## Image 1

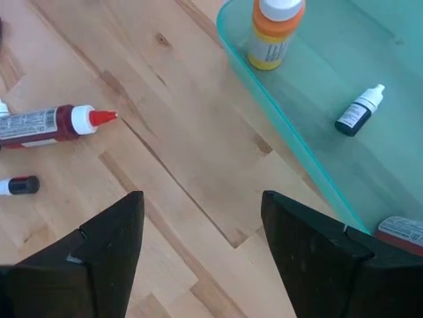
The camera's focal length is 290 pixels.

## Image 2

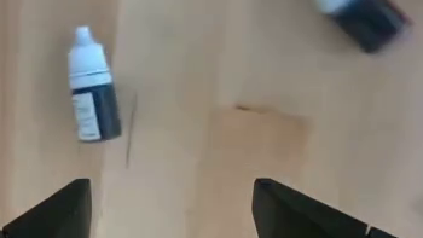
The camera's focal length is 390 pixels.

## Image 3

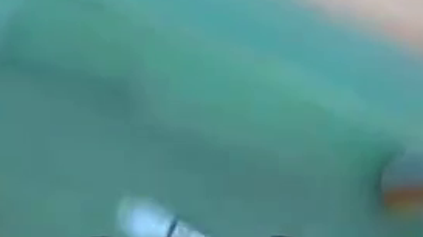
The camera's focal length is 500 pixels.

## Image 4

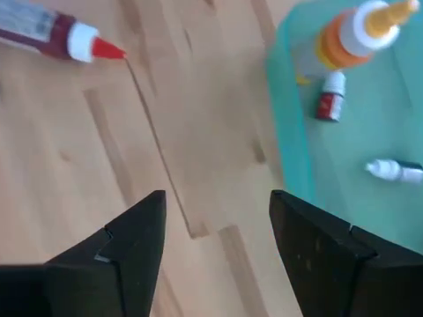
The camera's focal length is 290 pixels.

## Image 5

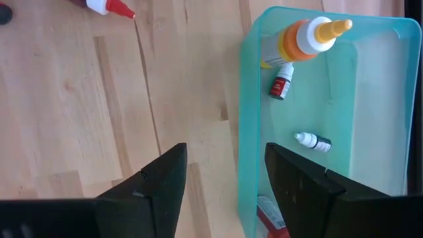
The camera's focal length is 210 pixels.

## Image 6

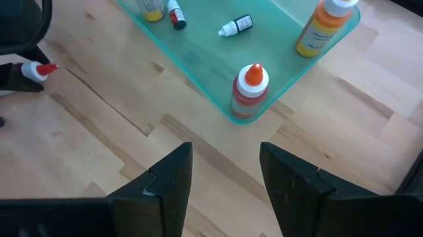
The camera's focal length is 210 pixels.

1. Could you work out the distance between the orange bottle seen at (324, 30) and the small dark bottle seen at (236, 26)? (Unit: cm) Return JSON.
{"value_cm": 10.9}
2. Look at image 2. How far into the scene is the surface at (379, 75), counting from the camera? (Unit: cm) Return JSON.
{"value_cm": 18.1}
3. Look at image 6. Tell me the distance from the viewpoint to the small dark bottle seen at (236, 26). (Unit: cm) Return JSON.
{"value_cm": 28.8}
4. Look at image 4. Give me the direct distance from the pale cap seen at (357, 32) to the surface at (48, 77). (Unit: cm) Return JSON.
{"value_cm": 23.3}
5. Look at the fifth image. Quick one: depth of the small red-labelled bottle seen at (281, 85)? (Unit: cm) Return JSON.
{"value_cm": 25.3}
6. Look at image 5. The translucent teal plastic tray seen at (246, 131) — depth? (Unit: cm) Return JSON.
{"value_cm": 26.1}
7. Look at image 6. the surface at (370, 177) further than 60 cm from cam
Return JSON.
{"value": false}
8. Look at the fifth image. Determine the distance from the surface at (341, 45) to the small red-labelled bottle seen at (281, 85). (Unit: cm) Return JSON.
{"value_cm": 11.2}
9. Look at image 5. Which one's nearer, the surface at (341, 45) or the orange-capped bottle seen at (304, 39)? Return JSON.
{"value": "orange-capped bottle seen at (304, 39)"}
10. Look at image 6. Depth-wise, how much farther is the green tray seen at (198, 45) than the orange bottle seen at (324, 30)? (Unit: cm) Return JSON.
{"value_cm": 7.8}
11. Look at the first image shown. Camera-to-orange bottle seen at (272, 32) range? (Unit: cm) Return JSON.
{"value_cm": 20.4}
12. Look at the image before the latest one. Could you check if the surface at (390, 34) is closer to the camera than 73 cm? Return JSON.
{"value": true}
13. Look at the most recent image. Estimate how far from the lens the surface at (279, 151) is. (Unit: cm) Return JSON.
{"value_cm": 9.5}
